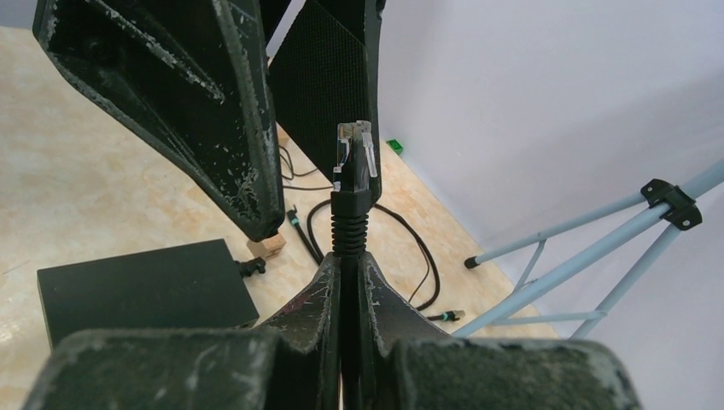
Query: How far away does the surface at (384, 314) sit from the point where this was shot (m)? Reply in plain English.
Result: The distance between the lens and the surface at (384, 314) is 0.085 m.
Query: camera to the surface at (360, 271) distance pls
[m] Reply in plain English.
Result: The picture puts the surface at (360, 271) at a depth of 0.117 m.
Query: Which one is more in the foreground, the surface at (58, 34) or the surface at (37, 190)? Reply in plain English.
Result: Between the surface at (58, 34) and the surface at (37, 190), the one that comes first in depth is the surface at (58, 34).
